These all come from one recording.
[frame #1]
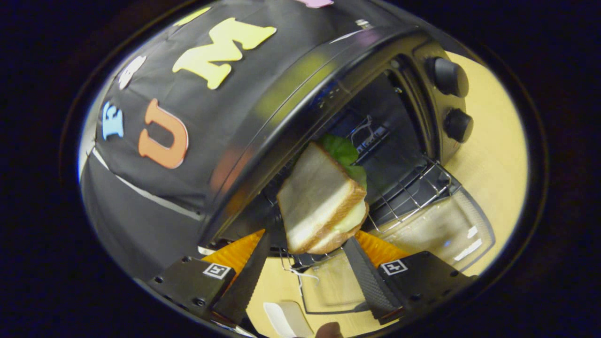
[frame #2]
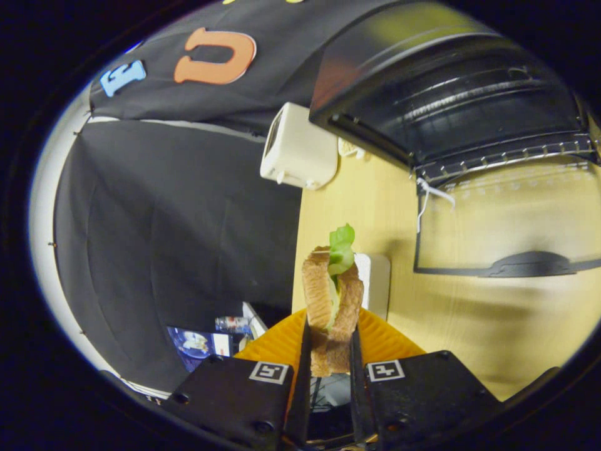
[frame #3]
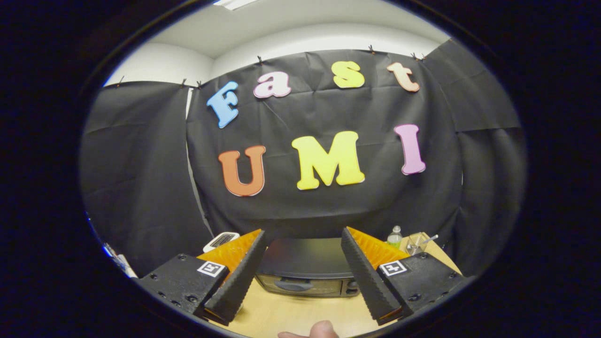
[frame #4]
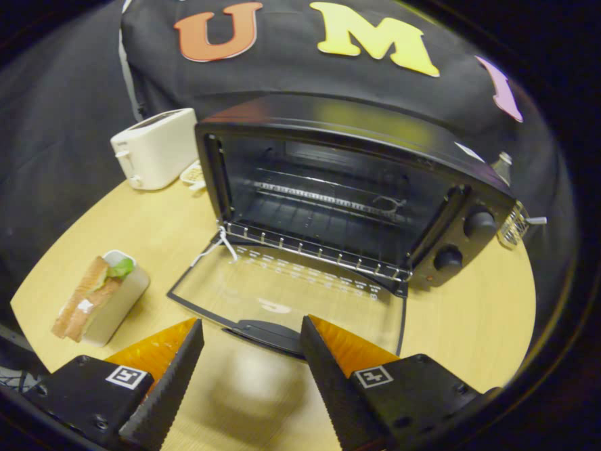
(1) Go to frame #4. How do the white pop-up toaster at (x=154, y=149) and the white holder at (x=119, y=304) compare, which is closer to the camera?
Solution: the white holder
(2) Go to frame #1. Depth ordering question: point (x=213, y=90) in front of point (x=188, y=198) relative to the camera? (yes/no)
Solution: yes
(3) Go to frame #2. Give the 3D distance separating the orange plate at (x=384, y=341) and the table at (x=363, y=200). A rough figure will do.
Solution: roughly 0.32 meters
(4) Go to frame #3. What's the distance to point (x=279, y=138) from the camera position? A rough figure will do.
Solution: roughly 0.81 meters
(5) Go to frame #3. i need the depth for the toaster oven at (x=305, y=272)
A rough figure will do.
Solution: roughly 0.33 meters
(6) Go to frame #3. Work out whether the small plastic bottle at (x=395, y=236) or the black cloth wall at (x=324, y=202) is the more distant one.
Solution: the black cloth wall
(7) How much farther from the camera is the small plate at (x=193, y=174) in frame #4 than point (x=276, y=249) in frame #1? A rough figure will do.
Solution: 0.24 meters
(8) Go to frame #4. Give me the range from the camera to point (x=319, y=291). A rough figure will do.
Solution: roughly 0.26 meters
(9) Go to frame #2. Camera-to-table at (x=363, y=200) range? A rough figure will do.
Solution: roughly 0.37 meters
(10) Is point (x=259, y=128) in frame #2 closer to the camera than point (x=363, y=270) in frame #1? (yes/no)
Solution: no
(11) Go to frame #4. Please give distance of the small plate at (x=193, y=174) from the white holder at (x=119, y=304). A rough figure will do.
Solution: roughly 0.36 meters
